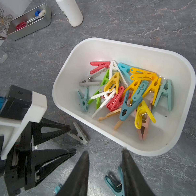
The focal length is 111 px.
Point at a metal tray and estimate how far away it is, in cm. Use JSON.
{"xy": [34, 27], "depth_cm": 44.7}
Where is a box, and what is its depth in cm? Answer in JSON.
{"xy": [139, 54], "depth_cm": 21.9}
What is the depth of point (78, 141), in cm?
25.3
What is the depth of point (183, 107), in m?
0.161
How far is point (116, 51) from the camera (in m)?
0.248
